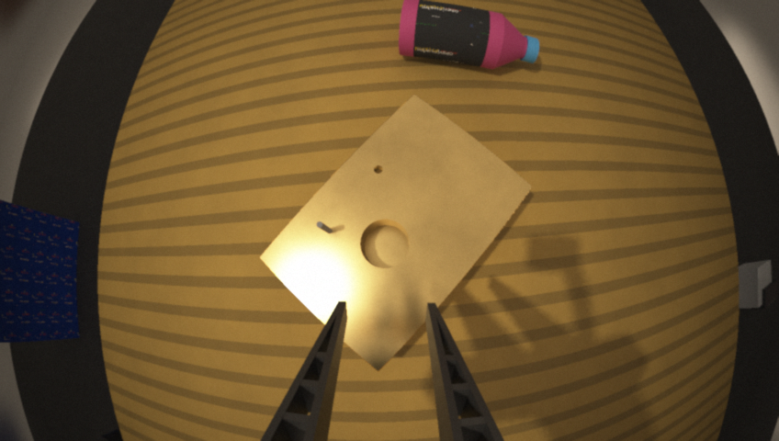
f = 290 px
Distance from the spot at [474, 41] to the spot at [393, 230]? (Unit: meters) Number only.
0.20
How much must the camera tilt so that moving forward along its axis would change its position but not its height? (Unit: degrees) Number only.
79
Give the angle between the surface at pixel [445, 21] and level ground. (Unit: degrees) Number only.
29
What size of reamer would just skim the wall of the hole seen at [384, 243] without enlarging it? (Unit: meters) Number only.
0.04
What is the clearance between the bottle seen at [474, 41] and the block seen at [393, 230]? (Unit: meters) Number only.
0.07
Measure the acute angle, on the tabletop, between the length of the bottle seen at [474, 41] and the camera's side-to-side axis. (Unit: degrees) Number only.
9
